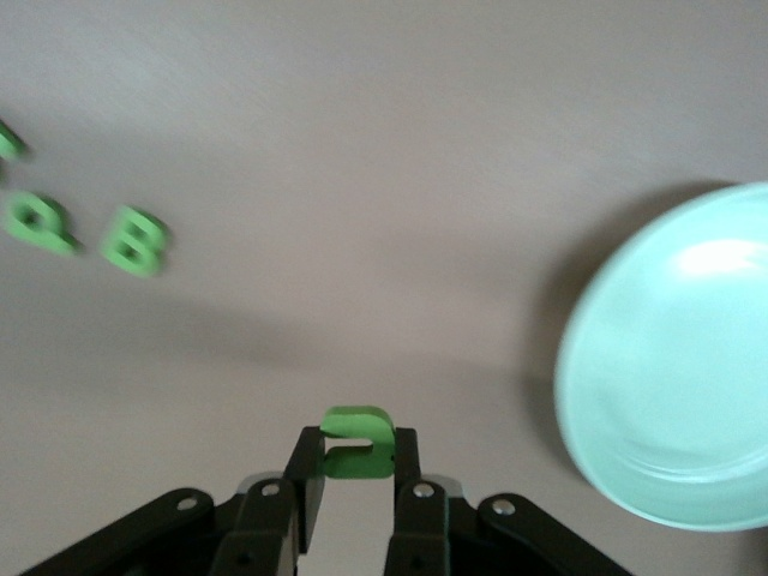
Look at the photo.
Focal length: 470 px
Can I get the width of the green letter at (135, 245) (inches)? Leave out the unit. 1.1
Give me the direct distance from the green plate at (663, 372) to the green letter at (135, 245). Measure in inches. Leave out the unit. 11.6
At what distance from the camera does the green plate appear (inches)? Leave out the unit. 10.4
